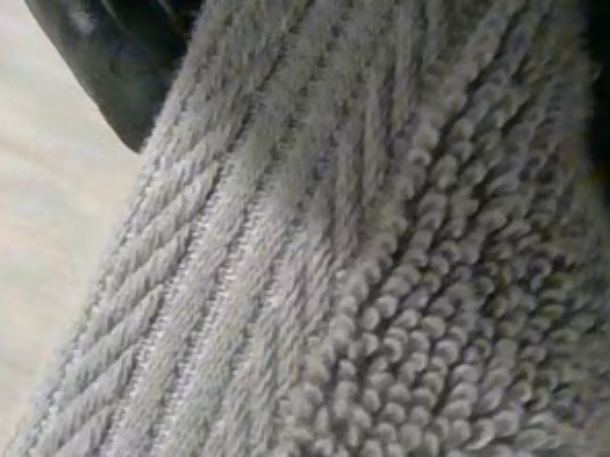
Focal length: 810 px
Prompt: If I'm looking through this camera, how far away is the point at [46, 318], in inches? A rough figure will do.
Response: 22 in

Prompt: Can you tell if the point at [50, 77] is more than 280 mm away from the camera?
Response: Yes

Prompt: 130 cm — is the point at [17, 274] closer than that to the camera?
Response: Yes

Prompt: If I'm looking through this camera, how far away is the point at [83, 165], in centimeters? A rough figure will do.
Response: 56 cm

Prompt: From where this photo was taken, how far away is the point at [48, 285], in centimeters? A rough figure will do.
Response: 56 cm

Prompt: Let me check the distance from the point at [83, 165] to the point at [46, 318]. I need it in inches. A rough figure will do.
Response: 4 in

